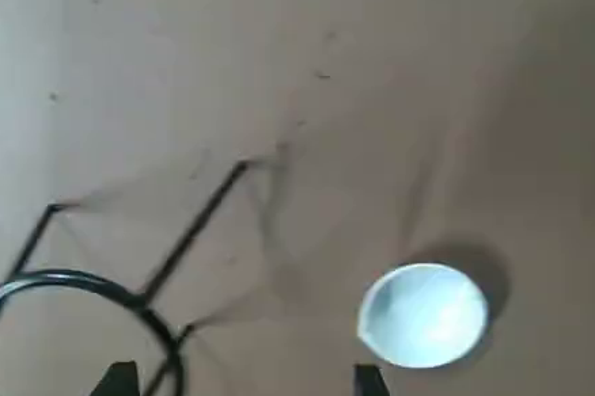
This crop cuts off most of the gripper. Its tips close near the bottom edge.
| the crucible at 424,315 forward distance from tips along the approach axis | 14.4 cm |
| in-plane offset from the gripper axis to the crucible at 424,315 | 9.2 cm to the right and 3.0 cm down |
